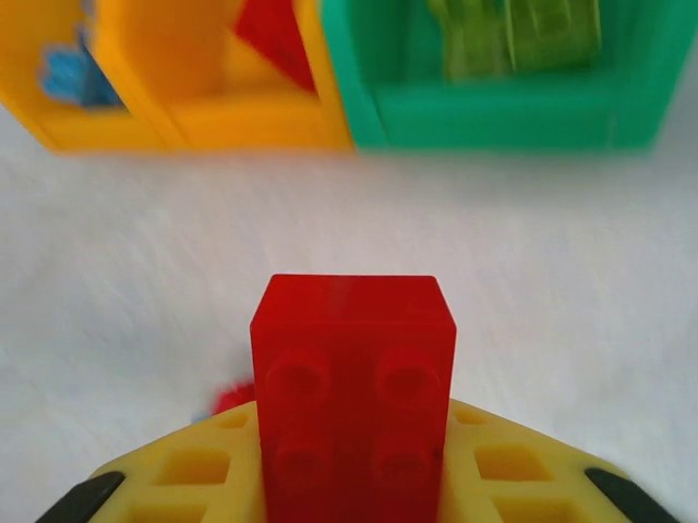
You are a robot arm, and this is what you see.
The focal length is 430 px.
Quick one: the green bin near (502,114) or the surface at (62,403), which is farther out from the camera? Return JSON.
Answer:
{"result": "surface at (62,403)"}
Could you check which is nearer to the camera, the surface at (410,244) or the surface at (202,210)? Return JSON.
Answer:
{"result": "surface at (410,244)"}
The green bin near (502,114) is how far from the surface at (62,403)? (in centimetres) Return JSON.
Answer:
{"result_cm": 38.6}
What's the z-distance of the surface at (312,26) from the camera? (in centimetres) Return JSON.
Answer:
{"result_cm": 16.6}
Need the closer of the surface at (346,505) and the surface at (553,174) to the camera. Return JSON.
Answer:
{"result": "surface at (346,505)"}
Is distance camera to the surface at (613,46) smaller than 10 cm? Return JSON.
Answer:
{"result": false}
